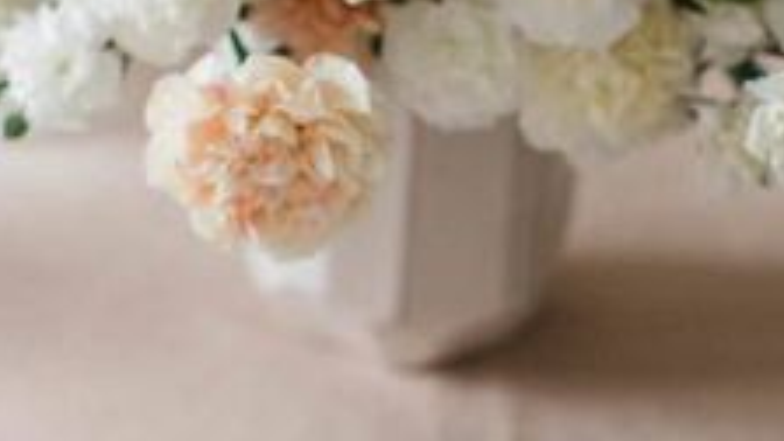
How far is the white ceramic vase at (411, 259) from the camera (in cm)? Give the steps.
Edge pixels: (340, 336), (537, 150)
Physical size ≈ 12.2 cm
Size in the image = √((537 − 340)² + (336 − 150)²) = 271 px
Focal length ≈ 2610 px
Depth = focal length × physical size / size in the image = 2610 × 12.2 / 271 = 117.5 cm
